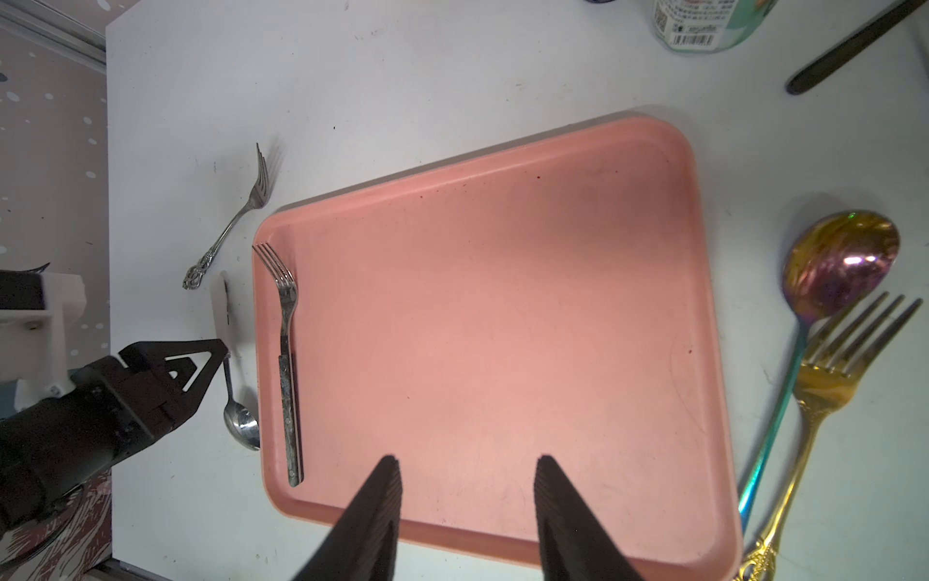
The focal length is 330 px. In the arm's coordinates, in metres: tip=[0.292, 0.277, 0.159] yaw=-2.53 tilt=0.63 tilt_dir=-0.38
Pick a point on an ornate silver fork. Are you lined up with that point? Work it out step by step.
Ornate silver fork: at (259, 194)
Where the gripper would land, going straight down: (546, 376)
Gap right in the picture ≈ -0.297 m
Gap up in the picture ≈ 0.155 m
Picture right, in the arm's axes = (cos(yaw), sin(yaw)) = (cos(-2.53), sin(-2.53)) = (-0.819, -0.574)
Picture up, in the arm's axes = (-sin(yaw), cos(yaw)) = (0.574, -0.819)
Move = gap right · picture right + gap up · picture up = -0.297 · (-0.819, -0.574) + 0.155 · (0.574, -0.819) = (0.332, 0.044) m
Goal = tip + move = (0.292, 0.277) + (0.332, 0.044) = (0.624, 0.321) m
Distance to move = √(0.332² + 0.044²) = 0.335 m
Lined up (within 0.02 m)? 0.335 ≥ 0.02, so no
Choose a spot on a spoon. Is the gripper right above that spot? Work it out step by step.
Spoon: at (843, 255)
Where the gripper would land, going straight down: (546, 376)
Gap right in the picture ≈ 0.150 m
Gap up in the picture ≈ 0.071 m
Picture right, in the arm's axes = (cos(yaw), sin(yaw)) = (cos(-2.53), sin(-2.53)) = (-0.819, -0.574)
Picture up, in the arm's axes = (-sin(yaw), cos(yaw)) = (0.574, -0.819)
Move = gap right · picture right + gap up · picture up = 0.150 · (-0.819, -0.574) + 0.071 · (0.574, -0.819) = (-0.082, -0.144) m
Goal = tip + move = (0.292, 0.277) + (-0.082, -0.144) = (0.210, 0.133) m
Distance to move = √((-0.082)² + (-0.144)²) = 0.166 m
Lined up (within 0.02 m)? 0.166 ≥ 0.02, so no
